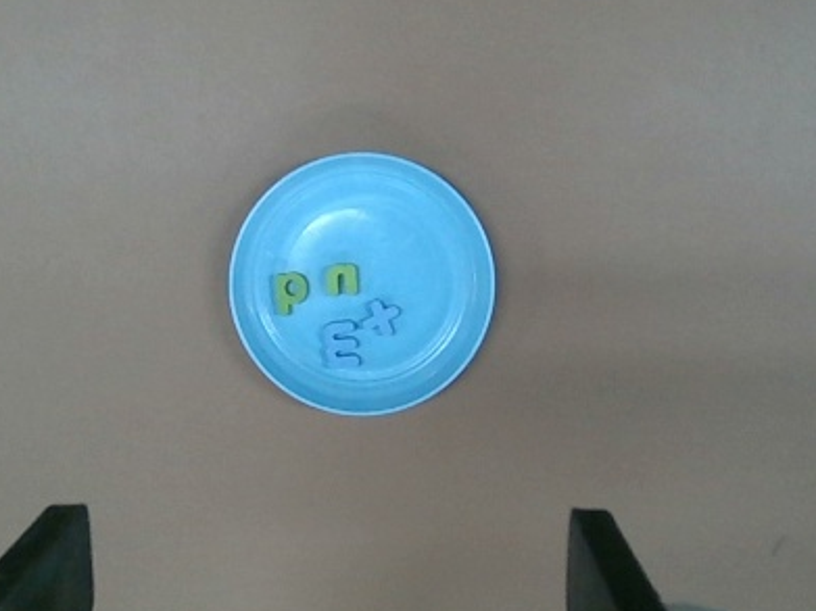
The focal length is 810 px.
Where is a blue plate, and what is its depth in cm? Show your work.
Pixel: (362, 265)
Endpoints: (230, 283), (493, 283)
Apparent size = 493 − 230 = 263 px
True size ≈ 19.9 cm
Depth = focal length × true size / apparent size = 810 × 19.9 / 263 = 61.3 cm
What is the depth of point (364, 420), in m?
0.645
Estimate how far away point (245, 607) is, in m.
0.656
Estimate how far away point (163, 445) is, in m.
0.643
